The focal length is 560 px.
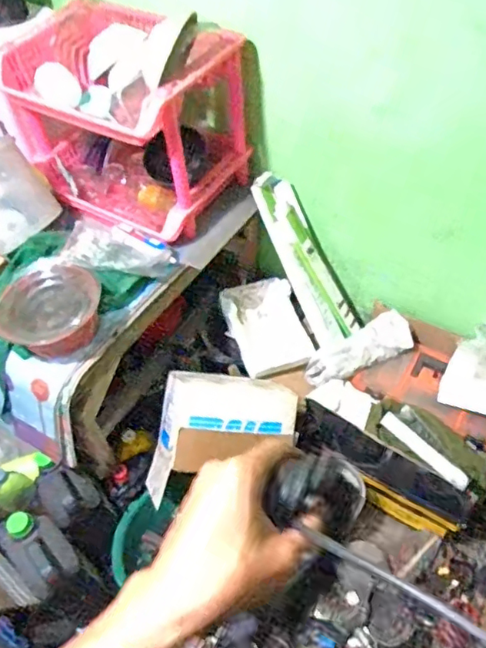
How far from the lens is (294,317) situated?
1.516 meters

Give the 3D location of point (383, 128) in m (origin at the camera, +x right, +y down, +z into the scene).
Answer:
(0.303, -0.423, 1.208)

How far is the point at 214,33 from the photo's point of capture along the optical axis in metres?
1.080

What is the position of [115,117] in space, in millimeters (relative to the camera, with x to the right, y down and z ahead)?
(-254, -412, 1113)

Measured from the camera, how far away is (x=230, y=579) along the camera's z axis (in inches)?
12.55

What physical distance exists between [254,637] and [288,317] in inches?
30.95

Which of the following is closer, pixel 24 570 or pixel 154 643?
pixel 154 643

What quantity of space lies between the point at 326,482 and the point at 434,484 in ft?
0.855

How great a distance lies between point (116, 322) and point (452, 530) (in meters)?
0.934

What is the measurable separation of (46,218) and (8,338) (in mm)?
280

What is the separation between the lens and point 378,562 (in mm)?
1361

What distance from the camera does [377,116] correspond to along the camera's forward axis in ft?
3.936

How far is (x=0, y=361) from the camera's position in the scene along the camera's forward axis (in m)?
1.132

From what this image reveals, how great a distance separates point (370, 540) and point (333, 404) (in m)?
0.351

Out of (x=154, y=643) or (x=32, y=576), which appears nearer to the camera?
(x=154, y=643)

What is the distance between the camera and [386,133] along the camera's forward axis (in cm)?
121.4

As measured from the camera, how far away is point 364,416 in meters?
1.356

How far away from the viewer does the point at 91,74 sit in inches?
46.73

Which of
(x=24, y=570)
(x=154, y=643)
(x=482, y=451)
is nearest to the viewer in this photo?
(x=154, y=643)

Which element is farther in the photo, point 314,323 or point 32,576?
point 314,323

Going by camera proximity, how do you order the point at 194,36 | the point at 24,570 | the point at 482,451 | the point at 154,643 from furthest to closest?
the point at 482,451 → the point at 24,570 → the point at 194,36 → the point at 154,643

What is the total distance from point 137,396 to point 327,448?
0.500 m

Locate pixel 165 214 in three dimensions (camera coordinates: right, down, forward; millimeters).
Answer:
(-173, -245, 1248)
